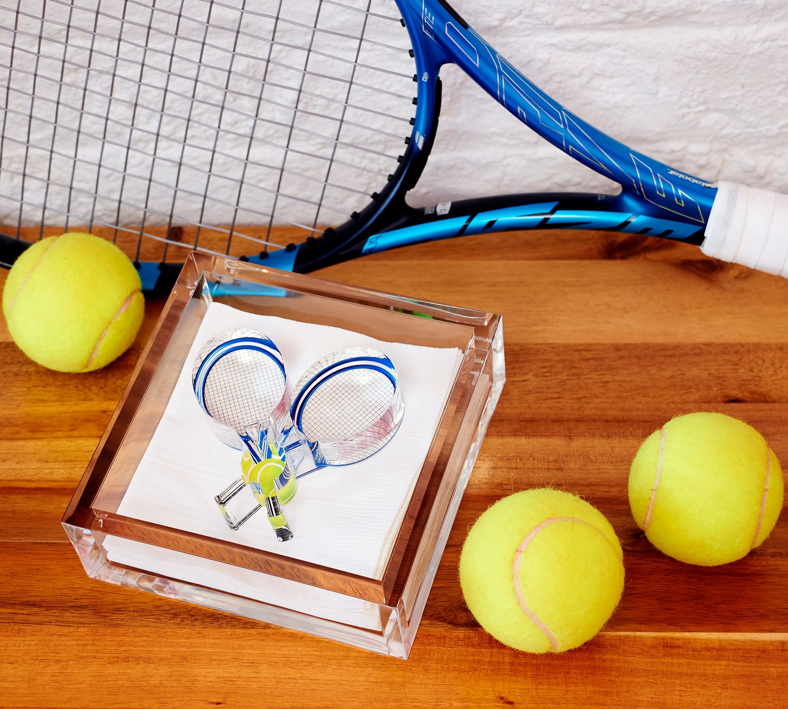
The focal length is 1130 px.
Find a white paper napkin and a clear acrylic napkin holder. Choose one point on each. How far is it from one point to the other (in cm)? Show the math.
White paper napkin: at (320, 498), depth: about 47.7 cm
Clear acrylic napkin holder: at (424, 495), depth: about 47.6 cm
Offset in the image plane: about 4.4 cm
Depth offset = 47.7 - 47.6 = 0.1 cm
Total distance = sqrt(offset in the image plane^2 + depth offset^2) = sqrt(4.4^2 + 0.1^2) = 4.4 cm
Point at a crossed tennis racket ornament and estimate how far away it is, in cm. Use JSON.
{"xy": [292, 419], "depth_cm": 48.9}
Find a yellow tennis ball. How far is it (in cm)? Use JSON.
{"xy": [541, 570], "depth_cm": 43.2}
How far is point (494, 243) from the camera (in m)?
0.596
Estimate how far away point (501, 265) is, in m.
0.587
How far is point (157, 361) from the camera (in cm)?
50.9
